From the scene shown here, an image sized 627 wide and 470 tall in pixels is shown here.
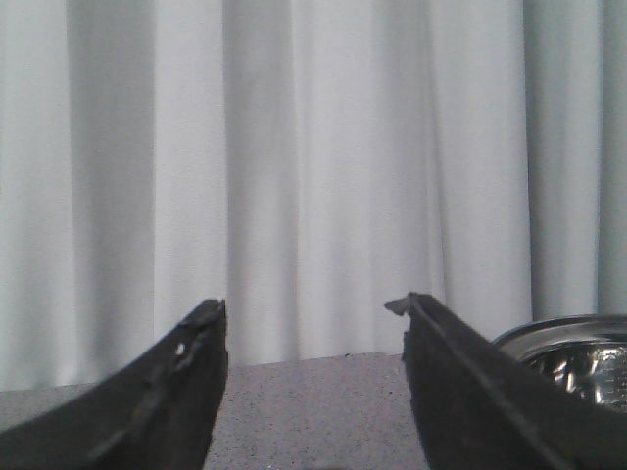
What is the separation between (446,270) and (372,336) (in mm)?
132

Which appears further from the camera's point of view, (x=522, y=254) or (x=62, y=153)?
(x=522, y=254)

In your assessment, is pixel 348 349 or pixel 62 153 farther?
pixel 348 349

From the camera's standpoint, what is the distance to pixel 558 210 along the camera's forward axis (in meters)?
0.651

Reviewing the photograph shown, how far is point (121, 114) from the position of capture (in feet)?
1.909

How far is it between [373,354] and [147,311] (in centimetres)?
29.8

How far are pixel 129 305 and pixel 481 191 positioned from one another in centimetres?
47.5

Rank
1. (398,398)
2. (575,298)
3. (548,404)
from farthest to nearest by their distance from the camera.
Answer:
(575,298) > (398,398) > (548,404)

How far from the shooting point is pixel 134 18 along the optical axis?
57.3cm

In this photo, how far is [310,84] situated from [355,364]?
0.358m

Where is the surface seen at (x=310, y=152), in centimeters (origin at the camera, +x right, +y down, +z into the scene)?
(-0.5, -8.0, 60.9)

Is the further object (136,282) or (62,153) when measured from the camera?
(136,282)

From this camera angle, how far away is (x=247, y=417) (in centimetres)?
51.1

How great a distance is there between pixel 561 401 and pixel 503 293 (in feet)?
2.052

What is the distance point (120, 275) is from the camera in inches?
23.88

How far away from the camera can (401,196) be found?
0.613m

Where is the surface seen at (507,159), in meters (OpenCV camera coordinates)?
(0.248, -0.072, 0.622)

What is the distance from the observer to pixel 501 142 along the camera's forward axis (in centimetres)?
62.2

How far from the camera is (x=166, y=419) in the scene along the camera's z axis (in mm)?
71

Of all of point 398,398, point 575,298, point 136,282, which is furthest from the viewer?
point 575,298

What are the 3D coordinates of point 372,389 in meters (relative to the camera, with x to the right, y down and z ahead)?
(0.067, 0.198, 0.553)

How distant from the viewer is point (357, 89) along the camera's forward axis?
599 millimetres

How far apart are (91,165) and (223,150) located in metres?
0.154
